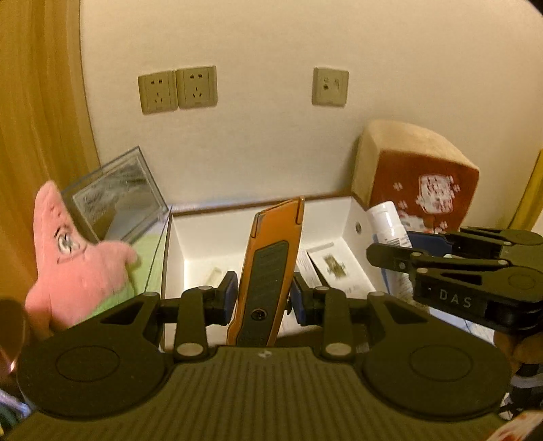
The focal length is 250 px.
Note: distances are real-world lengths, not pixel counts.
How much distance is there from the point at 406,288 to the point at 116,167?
53.2 centimetres

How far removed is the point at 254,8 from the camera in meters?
0.386

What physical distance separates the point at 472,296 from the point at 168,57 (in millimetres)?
577

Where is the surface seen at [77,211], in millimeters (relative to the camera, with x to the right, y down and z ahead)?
(-347, -7, 373)

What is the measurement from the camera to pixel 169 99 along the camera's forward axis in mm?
470

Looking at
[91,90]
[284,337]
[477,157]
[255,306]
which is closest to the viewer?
[255,306]

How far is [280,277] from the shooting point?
12.6 cm

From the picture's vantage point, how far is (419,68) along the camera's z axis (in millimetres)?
485

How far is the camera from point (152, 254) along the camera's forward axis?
478 mm

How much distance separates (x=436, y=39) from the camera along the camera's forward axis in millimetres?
436

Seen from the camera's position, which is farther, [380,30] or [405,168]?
[380,30]

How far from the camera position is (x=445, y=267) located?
0.119 metres

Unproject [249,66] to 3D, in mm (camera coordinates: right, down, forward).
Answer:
(-32, -310, 462)

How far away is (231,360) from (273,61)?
0.543m

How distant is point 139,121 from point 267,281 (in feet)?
1.689

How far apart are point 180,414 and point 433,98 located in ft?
2.592

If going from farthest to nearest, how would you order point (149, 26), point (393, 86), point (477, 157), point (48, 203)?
point (477, 157), point (393, 86), point (149, 26), point (48, 203)

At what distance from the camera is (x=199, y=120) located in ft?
1.683

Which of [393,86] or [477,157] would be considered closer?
[393,86]

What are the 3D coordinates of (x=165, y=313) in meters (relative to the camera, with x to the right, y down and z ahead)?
(-0.039, 0.038, 0.088)

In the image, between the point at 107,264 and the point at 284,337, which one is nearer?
the point at 284,337

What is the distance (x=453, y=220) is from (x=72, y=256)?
0.671m

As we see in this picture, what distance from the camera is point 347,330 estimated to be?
0.068 meters
